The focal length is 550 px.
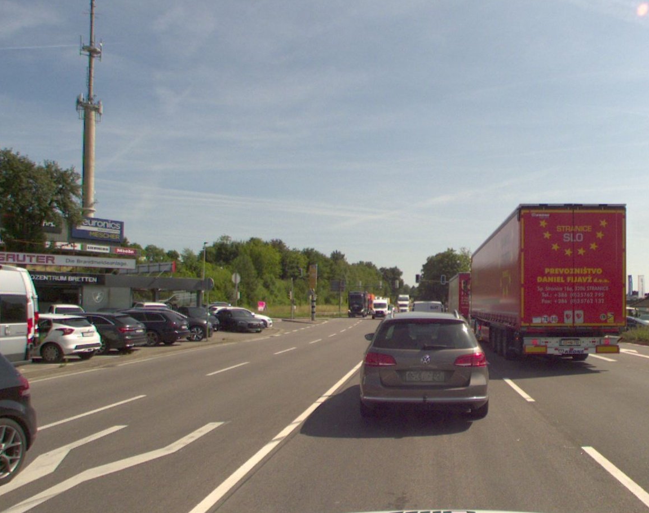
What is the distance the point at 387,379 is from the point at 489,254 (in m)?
13.1

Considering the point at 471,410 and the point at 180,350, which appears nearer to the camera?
the point at 471,410

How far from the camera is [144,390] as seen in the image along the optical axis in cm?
1154

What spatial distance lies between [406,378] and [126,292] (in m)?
34.0

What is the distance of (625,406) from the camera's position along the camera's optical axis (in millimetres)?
7367

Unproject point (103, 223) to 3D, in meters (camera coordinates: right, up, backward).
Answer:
(-30.66, 4.24, -86.69)

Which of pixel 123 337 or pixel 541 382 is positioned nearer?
pixel 541 382

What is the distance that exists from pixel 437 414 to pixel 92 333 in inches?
579

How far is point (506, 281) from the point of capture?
1462cm

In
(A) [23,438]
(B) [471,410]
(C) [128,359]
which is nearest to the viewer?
(A) [23,438]

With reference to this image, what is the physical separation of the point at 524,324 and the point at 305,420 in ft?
23.0

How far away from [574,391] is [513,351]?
5.72 metres

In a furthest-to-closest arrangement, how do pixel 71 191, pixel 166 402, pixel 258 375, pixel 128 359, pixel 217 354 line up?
pixel 71 191 > pixel 217 354 > pixel 128 359 > pixel 258 375 > pixel 166 402

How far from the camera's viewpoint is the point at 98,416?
29.1ft

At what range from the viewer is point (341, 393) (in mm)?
9532

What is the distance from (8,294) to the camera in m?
14.3

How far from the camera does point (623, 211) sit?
12.0 metres

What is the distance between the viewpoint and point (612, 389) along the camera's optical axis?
9035 millimetres

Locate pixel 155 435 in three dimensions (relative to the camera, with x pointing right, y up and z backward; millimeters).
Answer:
(-2040, -2232, -7172)

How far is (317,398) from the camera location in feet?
30.2

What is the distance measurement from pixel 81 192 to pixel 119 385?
57800mm

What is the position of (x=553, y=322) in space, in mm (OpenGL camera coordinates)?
(5471, -1533, -12190)

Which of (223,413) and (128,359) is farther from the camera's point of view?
(128,359)
